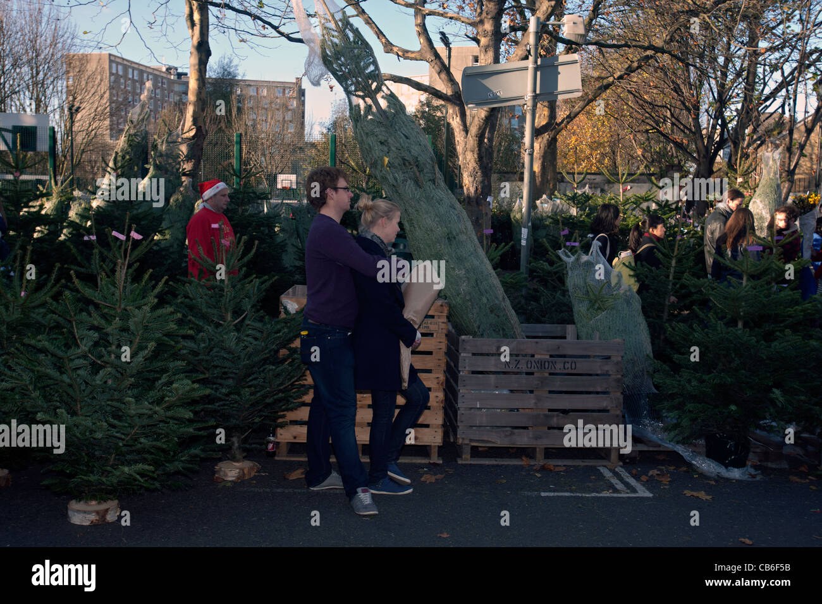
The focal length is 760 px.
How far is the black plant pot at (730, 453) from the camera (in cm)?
555.9
